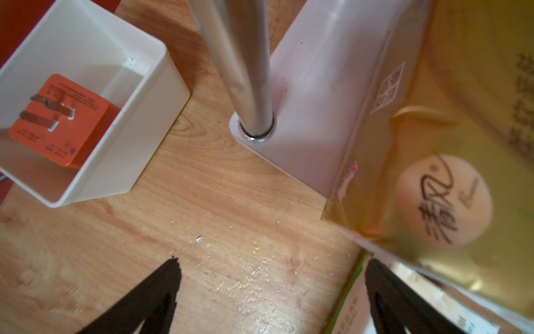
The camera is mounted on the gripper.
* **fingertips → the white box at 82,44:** 25.8cm.
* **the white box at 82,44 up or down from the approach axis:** Up.
